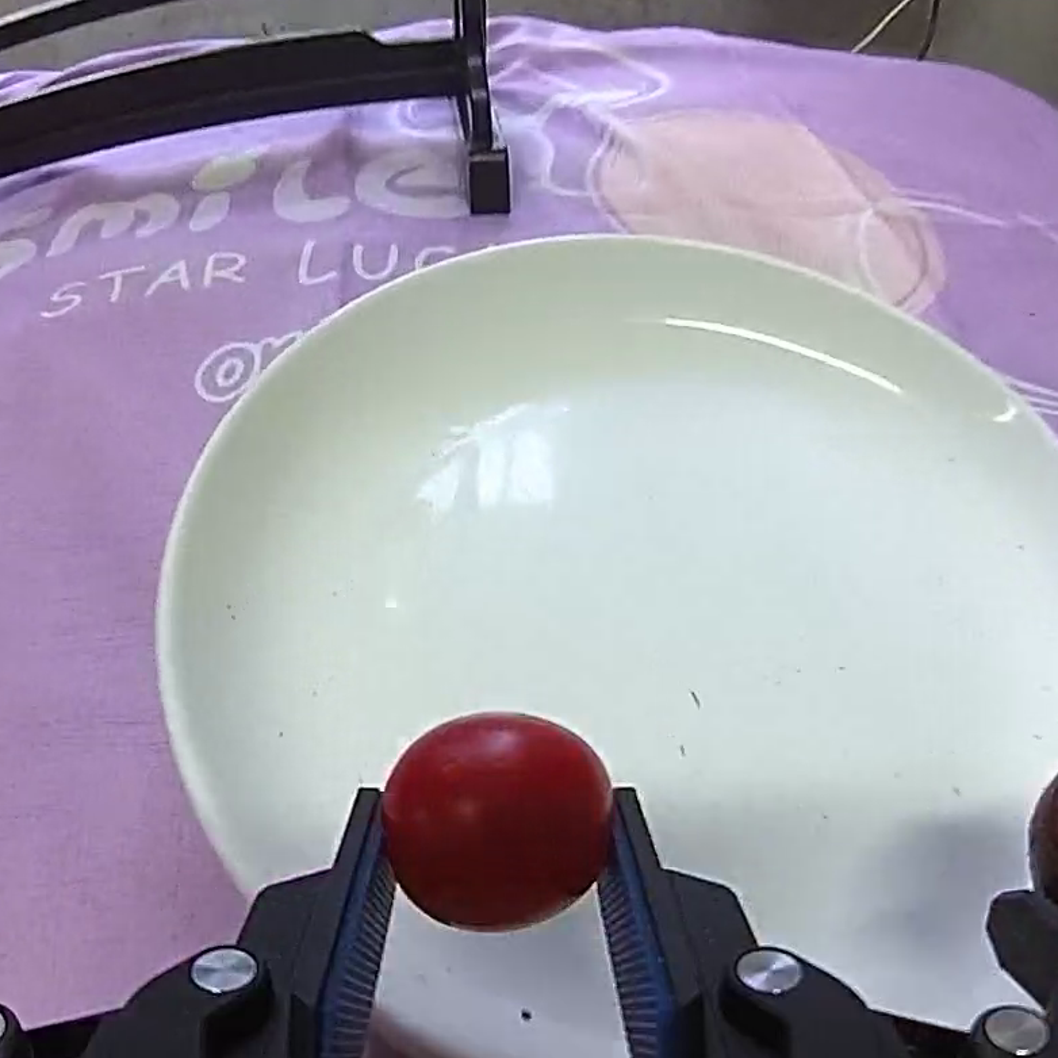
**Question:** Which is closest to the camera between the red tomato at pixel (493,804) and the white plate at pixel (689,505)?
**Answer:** The red tomato.

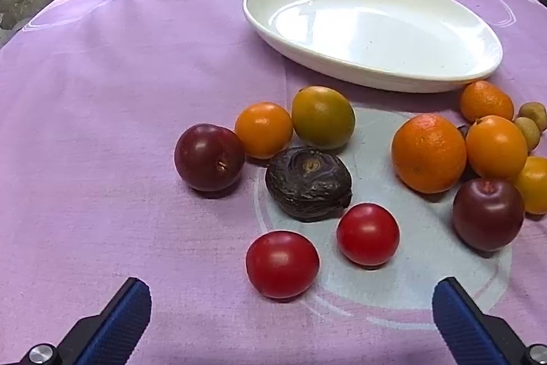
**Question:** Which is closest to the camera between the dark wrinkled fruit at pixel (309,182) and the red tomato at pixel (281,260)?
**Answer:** The red tomato.

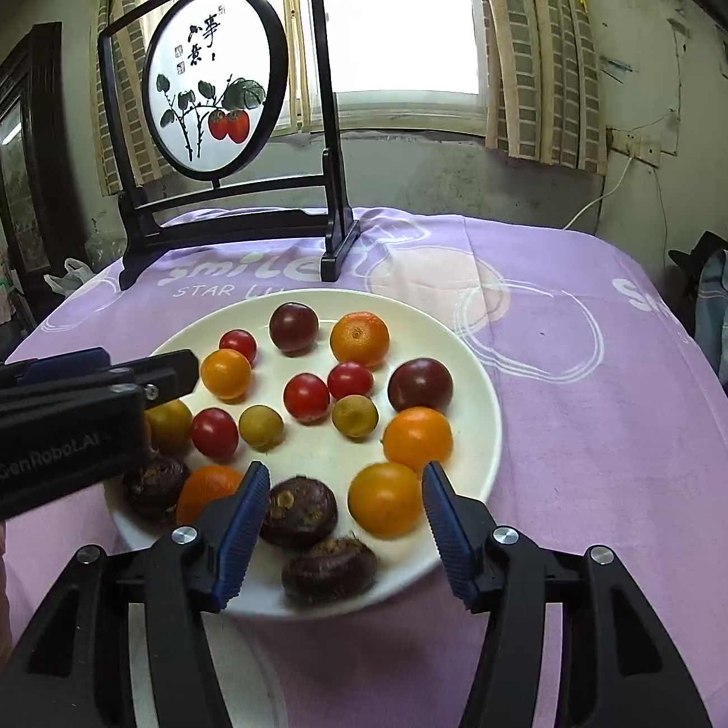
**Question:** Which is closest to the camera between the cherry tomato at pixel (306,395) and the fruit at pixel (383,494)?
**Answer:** The fruit.

